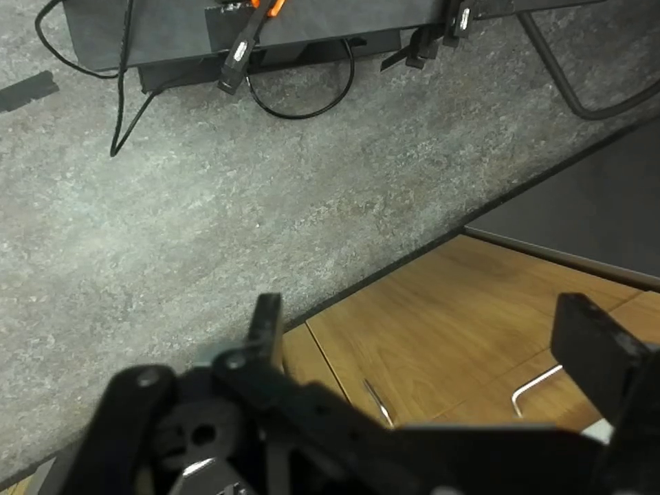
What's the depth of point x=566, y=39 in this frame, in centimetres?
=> Relative to the camera, point x=566, y=39 sits at a depth of 139 centimetres.
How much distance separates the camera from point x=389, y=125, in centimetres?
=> The depth of point x=389, y=125 is 132 centimetres.
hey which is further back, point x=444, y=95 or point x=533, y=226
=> When point x=444, y=95 and point x=533, y=226 are compared by camera distance, the farther is point x=444, y=95.
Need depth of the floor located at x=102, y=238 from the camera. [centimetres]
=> From the lens, the floor located at x=102, y=238 is about 124 centimetres away.
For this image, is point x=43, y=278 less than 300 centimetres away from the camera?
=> yes
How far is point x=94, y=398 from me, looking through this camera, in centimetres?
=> The camera sees point x=94, y=398 at a depth of 132 centimetres.
